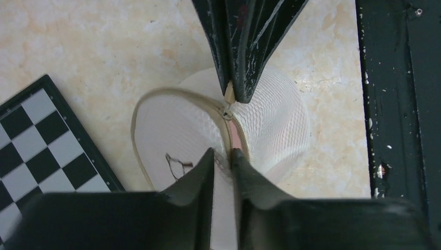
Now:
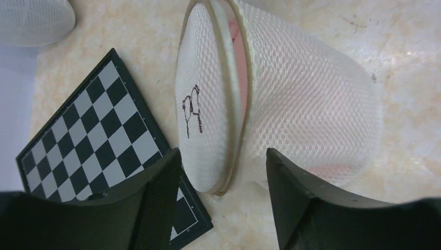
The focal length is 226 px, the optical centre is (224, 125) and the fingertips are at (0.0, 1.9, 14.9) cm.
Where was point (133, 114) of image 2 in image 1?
[78, 156]
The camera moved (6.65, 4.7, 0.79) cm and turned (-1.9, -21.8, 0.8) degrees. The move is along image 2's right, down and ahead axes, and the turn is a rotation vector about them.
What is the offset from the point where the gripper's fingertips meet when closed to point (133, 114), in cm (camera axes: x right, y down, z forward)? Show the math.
Same point in image 1: (78, 156)
Lens distortion: small
Corrected for the turn = (78, 156) rotated by (1.9, 21.8, -0.8) degrees = (180, 146)
Parallax in x = 180 - 133 = 47 px
Pixels from centre = 180 - 224 = -44 px
Depth = (focal length * move right - pixels from centre * move ahead) / parallax = (226 * 6.65 - (-44) * 0.79) / 47 = (1502.9 - (-34.76)) / 47 = 1537.66 / 47 = 32.7 cm
Right of the camera = (x - centre x) * depth / focal length = (133 - 224) * 32.7 / 226 = -13.2 cm
Down from the camera = (y - centre y) * depth / focal length = (114 - 125) * 32.7 / 226 = -1.6 cm
Offset = (right, down, depth) - fingertips = (-13.2, -1.6, 32.7) - (0.0, 1.9, 14.9) = (-13.2, -3.5, 17.8) cm
Between the fingers? no
